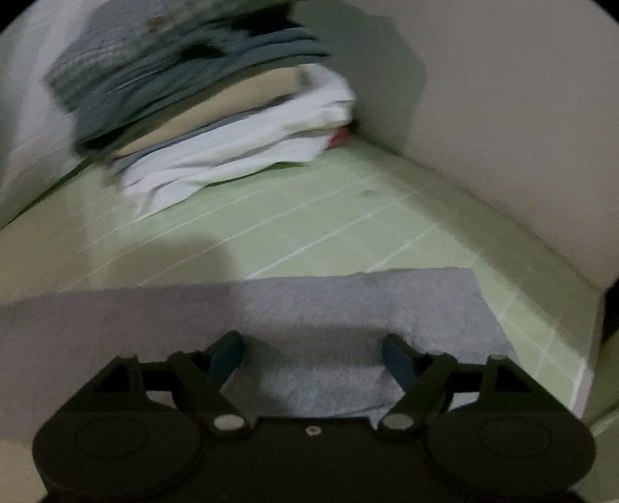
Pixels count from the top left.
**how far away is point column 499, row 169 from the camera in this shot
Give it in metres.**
Approximately 0.243 metres.

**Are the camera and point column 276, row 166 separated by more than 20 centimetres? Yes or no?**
Yes

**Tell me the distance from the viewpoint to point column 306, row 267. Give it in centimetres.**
It's roughly 21.9 centimetres from the lens.

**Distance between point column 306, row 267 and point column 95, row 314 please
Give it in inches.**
It comes to 6.9 inches.

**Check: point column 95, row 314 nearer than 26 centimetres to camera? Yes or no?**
Yes

